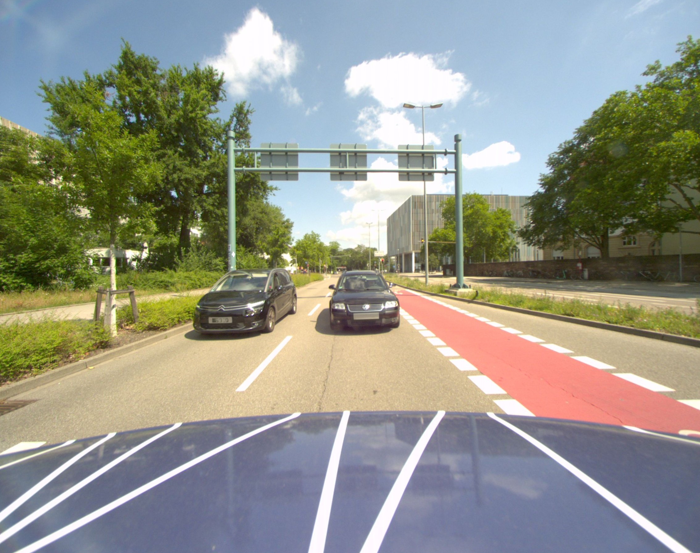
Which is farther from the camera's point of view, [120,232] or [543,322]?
[543,322]

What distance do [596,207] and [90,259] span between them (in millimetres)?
35586

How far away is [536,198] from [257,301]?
3500 centimetres

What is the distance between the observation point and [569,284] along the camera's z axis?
25.9 m

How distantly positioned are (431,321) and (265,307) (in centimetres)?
492

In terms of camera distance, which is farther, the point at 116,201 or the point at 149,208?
the point at 149,208

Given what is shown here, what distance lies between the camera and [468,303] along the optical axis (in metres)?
11.1

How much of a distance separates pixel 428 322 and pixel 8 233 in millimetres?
18588

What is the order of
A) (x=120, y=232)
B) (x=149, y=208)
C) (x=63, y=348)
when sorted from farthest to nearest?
(x=149, y=208), (x=120, y=232), (x=63, y=348)

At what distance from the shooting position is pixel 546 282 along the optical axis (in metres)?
29.1

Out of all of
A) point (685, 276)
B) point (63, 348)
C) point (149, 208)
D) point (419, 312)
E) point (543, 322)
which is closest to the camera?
point (63, 348)

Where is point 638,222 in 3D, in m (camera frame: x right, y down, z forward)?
(25.37, -4.73, 24.97)

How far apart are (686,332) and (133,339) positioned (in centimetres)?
1144

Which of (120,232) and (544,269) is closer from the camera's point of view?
(120,232)

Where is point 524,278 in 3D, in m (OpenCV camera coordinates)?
(22.53, 0.21, 36.64)

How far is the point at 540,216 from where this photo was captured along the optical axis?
2815 cm

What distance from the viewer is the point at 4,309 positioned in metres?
9.42

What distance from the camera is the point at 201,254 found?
2334cm

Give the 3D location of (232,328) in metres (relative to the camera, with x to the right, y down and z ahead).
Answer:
(-2.63, 1.16, 6.24)

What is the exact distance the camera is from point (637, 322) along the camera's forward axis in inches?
265

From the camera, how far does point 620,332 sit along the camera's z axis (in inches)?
237

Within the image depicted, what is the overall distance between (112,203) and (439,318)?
8.76 m

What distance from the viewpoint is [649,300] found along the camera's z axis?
14.0 metres
